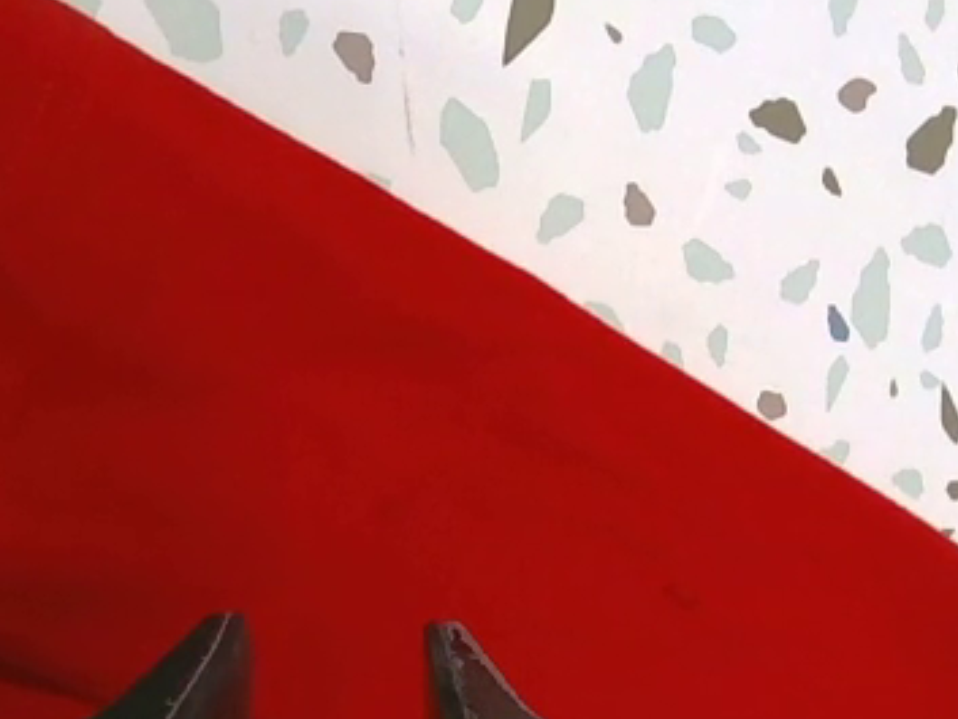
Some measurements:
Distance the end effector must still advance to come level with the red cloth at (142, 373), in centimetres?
Approximately 6.7 centimetres
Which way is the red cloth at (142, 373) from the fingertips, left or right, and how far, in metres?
Left 0.039 metres
